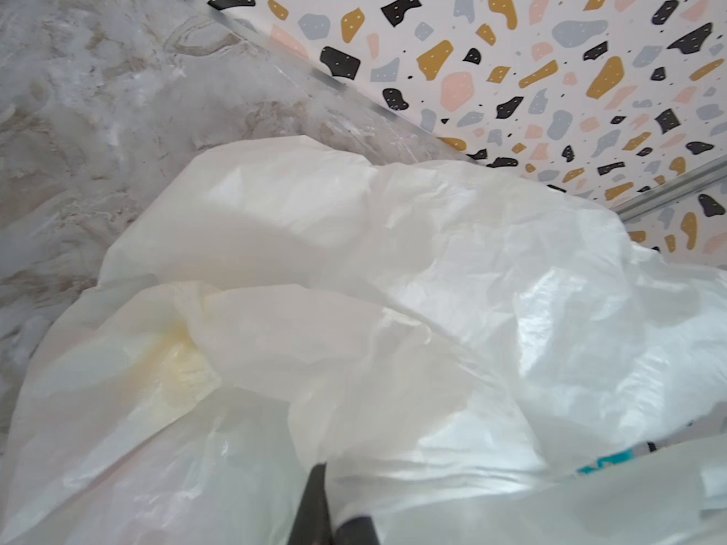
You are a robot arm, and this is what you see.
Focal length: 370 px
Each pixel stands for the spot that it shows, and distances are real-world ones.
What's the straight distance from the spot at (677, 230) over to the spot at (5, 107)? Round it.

100 centimetres

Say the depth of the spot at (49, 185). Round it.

26 centimetres

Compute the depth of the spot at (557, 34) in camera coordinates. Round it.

49 centimetres

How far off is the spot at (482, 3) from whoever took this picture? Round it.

46 centimetres

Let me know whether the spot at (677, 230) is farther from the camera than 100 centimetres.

no

